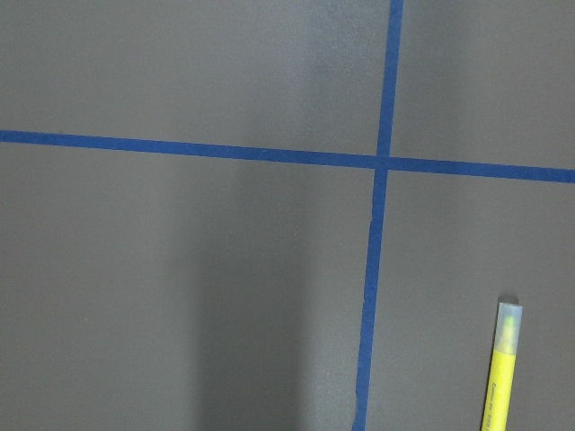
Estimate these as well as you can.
What is the Euclidean distance between the point at (126,256) and the point at (156,413) (mm)? No need to be exact.
133

depth from camera for the point at (484,270)
In mm, please. No need to be exact.
315

How far does the point at (194,230) lie from the point of view of this shot (mm)? No need to be exact.
339

I want to know how far the point at (350,361) is from the point at (484,270). In mm, please. No need to be exact.
124

Please report the distance between the lens and the point at (74,180). In mm, please. No need to be exact.
350

Camera distance of the point at (350,361) (mm)? No need to be exact.
326

I need to know if the point at (126,256) is closer than 800 mm to the camera. (Y/N)
Y

